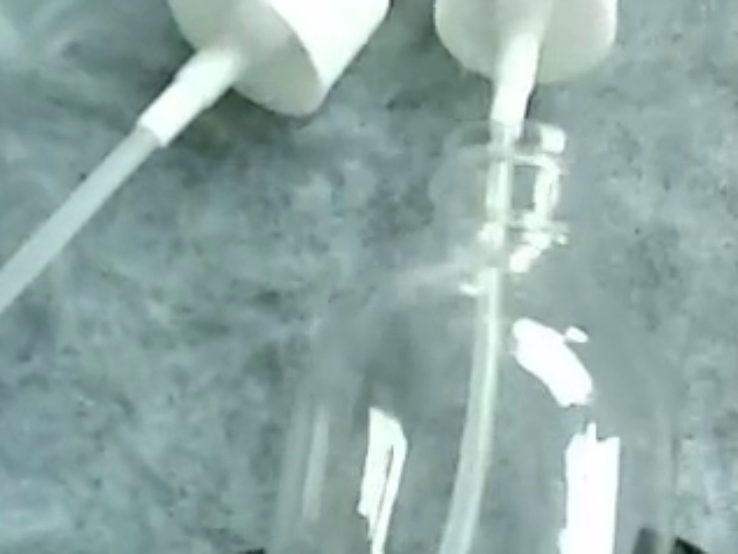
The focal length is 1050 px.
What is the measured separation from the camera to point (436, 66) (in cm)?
15.1

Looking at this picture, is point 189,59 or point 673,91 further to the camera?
point 673,91

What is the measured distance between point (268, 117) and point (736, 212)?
69 mm

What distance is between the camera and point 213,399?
132mm

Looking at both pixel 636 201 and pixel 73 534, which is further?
pixel 636 201

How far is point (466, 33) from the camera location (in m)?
0.142

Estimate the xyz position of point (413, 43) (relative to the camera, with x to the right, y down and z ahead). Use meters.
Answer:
(0.006, -0.033, 0.151)

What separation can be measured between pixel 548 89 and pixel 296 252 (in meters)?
0.045

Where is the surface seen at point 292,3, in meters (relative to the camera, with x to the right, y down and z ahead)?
(-0.009, -0.032, 0.127)

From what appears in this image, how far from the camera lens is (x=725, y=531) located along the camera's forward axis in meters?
0.140

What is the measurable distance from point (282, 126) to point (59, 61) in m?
0.029

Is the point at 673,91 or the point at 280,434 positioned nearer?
the point at 280,434

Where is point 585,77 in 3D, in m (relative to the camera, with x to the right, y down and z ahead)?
(0.032, -0.029, 0.156)

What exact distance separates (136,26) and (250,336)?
0.144ft

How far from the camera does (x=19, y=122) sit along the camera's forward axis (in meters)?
0.137

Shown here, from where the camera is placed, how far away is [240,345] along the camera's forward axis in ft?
0.440

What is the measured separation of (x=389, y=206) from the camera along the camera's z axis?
14.3 centimetres

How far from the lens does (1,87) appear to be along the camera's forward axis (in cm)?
13.8

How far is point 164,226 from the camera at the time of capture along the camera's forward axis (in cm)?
13.7

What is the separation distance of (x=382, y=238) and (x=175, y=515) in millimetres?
45

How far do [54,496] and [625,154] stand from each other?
9.1 centimetres
